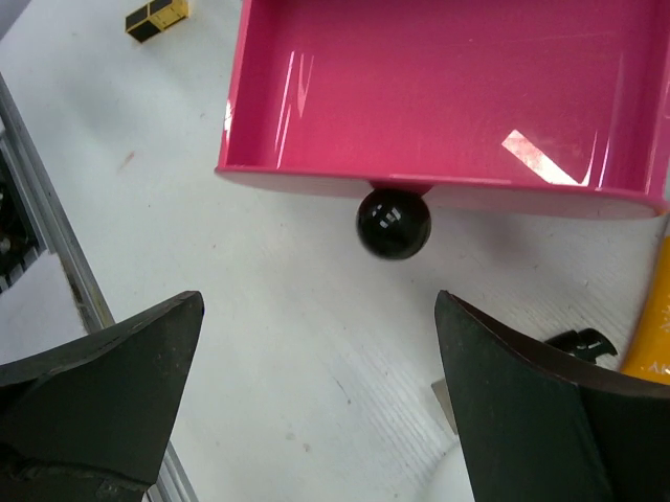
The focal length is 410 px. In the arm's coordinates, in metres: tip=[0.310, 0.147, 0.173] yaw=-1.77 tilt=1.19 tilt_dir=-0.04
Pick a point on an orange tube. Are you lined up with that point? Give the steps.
Orange tube: at (651, 327)
Where the gripper would land if lowered vertically: (411, 337)
Error right in the image ≈ 0.138 m
Error up in the image ≈ 0.000 m
Image right, in the arm's axes = (cos(yaw), sin(yaw)) = (cos(-1.77), sin(-1.77)) = (-0.198, -0.980)
Image up, in the arm's axes = (-sin(yaw), cos(yaw)) = (0.980, -0.198)
Move = error right × image right + error up × image up = 0.138 × (-0.198, -0.980) + 0.000 × (0.980, -0.198) = (-0.027, -0.135) m
Target = tip + move = (0.310, 0.147) + (-0.027, -0.135) = (0.283, 0.012) m
Length of the move = √((-0.027)² + (-0.135)²) = 0.138 m
Lined up (within 0.02 m)? 0.138 ≥ 0.02, so no
